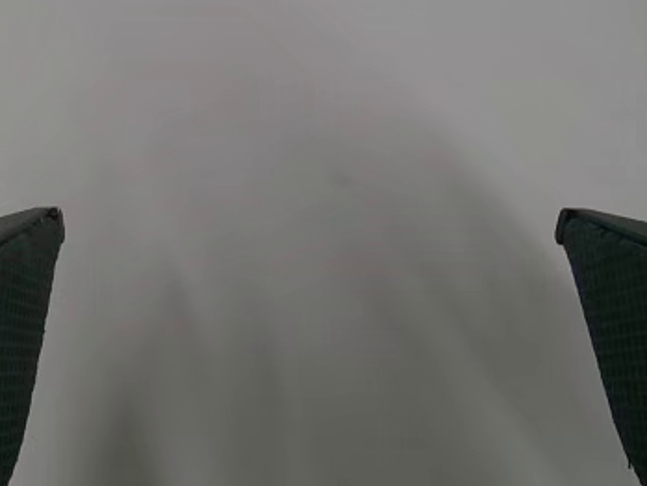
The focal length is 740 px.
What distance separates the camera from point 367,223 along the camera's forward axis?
0.148 meters

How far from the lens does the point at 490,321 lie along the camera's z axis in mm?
137

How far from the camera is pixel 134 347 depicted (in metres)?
0.131

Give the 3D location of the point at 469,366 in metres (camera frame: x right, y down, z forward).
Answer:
(0.025, 0.021, 0.132)

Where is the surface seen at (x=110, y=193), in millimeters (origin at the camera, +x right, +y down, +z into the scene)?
(-44, -10, 149)

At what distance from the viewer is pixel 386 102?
0.166 meters

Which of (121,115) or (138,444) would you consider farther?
(121,115)

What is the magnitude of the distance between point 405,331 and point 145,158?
65mm

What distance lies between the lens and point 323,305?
0.138 m

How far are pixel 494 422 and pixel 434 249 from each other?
3.5cm

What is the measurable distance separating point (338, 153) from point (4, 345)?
93 mm

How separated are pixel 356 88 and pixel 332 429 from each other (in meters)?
0.079

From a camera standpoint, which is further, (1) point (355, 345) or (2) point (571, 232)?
(1) point (355, 345)

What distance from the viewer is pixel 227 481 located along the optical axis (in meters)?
0.121

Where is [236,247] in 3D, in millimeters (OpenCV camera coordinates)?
(-17, 1, 143)

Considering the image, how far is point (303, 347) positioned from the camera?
13.4 cm

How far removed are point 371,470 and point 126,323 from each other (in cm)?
4.9

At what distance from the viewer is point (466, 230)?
148mm

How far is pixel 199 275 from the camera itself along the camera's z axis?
5.50 inches
